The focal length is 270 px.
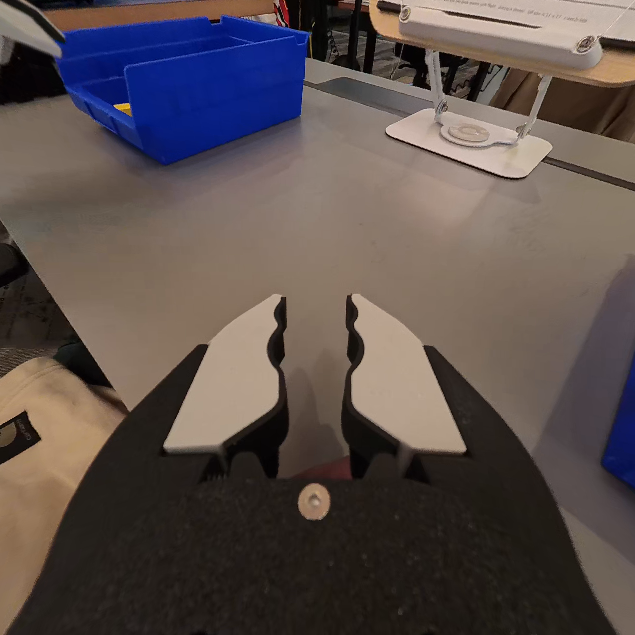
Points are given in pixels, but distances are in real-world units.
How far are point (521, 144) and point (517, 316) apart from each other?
1.190 ft

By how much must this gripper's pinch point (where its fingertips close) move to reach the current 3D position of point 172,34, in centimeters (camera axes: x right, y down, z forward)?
(-23.5, -45.1, 29.0)

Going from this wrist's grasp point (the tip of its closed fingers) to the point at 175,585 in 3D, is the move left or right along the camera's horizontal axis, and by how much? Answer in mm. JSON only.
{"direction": "left", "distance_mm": 21}

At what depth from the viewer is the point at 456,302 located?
0.23 metres

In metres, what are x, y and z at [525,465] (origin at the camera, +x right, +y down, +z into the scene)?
(0.046, 0.033, 0.059)

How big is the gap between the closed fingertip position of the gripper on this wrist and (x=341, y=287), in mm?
100

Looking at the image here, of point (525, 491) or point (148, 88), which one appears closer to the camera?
point (525, 491)

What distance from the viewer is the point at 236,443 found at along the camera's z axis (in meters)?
0.06

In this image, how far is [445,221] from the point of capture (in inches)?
11.88

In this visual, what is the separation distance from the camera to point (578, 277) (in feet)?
0.83

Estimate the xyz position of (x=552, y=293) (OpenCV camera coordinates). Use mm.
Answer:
(212, -22, 241)

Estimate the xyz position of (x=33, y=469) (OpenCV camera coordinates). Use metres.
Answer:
(-0.232, 0.124, 0.218)

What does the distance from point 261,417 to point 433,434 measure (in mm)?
43

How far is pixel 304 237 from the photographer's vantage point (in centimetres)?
28.0

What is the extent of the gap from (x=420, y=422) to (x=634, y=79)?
39.7 cm

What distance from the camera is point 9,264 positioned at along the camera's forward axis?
29.9 centimetres

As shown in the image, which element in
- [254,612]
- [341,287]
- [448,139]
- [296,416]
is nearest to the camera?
[254,612]

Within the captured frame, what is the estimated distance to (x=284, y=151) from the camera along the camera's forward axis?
0.40 m

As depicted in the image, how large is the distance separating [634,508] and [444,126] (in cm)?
51.6

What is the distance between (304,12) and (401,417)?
5.650ft

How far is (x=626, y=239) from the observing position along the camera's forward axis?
0.29 metres

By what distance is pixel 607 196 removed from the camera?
1.116ft

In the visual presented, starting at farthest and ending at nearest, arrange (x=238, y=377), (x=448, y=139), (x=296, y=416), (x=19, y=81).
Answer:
(x=19, y=81) → (x=448, y=139) → (x=296, y=416) → (x=238, y=377)

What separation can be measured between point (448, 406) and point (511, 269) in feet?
0.82

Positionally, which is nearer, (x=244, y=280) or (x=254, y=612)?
(x=254, y=612)

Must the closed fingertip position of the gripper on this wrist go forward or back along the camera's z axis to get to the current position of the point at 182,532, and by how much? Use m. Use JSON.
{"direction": "back", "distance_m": 0.098}
